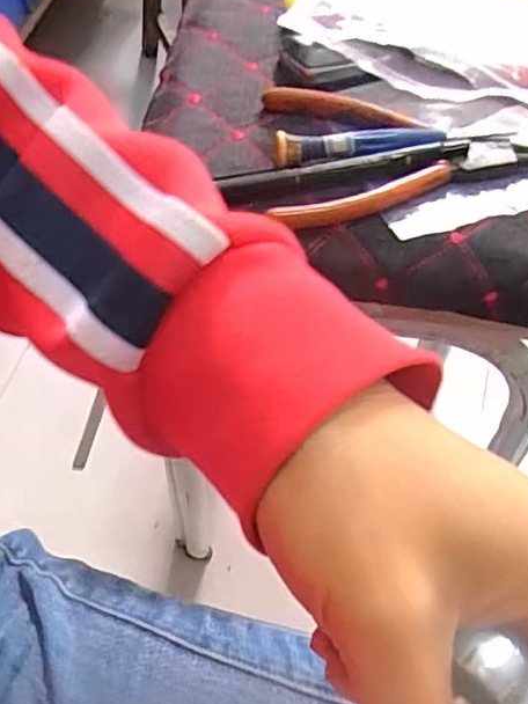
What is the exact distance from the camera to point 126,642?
0.289m

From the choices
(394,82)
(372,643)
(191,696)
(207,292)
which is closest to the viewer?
(372,643)

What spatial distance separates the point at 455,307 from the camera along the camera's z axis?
330 mm

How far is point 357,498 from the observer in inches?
4.87

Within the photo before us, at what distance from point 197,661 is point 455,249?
0.226 meters

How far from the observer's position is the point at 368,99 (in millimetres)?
366

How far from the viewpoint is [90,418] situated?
0.768 m

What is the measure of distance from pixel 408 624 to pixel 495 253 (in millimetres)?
243

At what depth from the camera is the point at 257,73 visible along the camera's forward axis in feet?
1.323

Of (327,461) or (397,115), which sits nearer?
(327,461)

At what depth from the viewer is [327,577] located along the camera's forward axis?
0.391 feet

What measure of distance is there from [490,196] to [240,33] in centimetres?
19.3

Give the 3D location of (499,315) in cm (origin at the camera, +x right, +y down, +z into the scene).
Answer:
(12.1, -1.8, 33.5)

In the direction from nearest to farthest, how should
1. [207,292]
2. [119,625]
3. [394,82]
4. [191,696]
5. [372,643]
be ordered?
[372,643]
[207,292]
[191,696]
[119,625]
[394,82]

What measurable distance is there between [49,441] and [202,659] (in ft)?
1.795

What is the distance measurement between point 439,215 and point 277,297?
19.6cm

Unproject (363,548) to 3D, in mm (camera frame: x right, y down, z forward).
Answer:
(19, 37, 119)

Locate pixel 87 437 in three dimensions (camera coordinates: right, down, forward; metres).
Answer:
(-0.209, 0.103, 0.771)

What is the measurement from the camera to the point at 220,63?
0.414m

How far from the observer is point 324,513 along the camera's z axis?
124 millimetres

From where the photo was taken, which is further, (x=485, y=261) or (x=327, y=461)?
(x=485, y=261)

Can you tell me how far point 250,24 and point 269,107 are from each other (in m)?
0.078

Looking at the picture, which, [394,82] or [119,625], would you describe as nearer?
[119,625]
